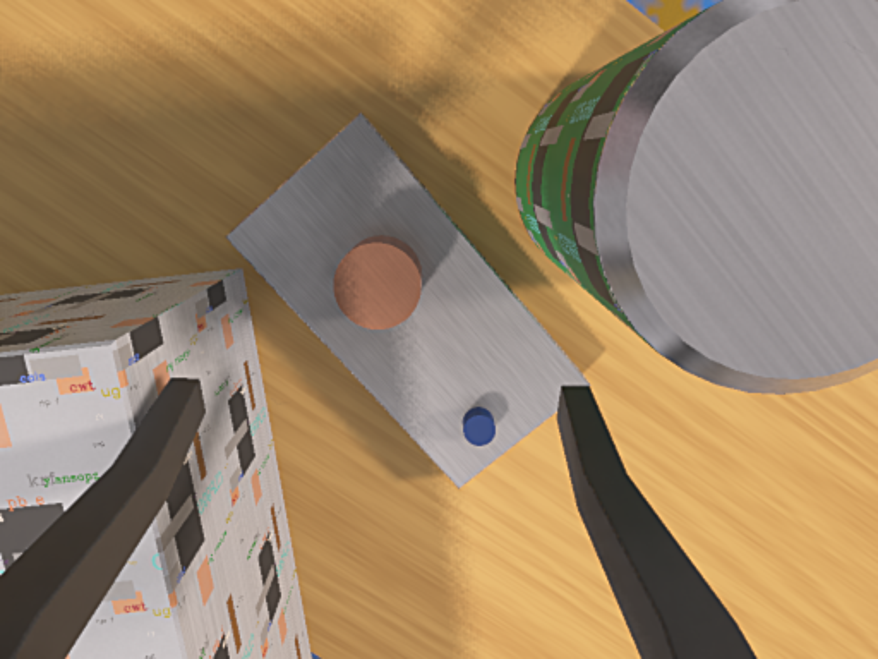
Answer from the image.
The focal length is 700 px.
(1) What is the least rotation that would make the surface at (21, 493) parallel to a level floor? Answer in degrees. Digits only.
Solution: 0
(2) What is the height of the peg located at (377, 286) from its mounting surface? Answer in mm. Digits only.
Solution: 20
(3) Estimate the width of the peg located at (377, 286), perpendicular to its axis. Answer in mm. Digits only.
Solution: 25
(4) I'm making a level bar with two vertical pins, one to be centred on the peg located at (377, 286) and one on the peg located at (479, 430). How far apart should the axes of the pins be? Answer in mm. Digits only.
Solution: 58
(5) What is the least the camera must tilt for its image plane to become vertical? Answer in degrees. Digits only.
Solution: 76
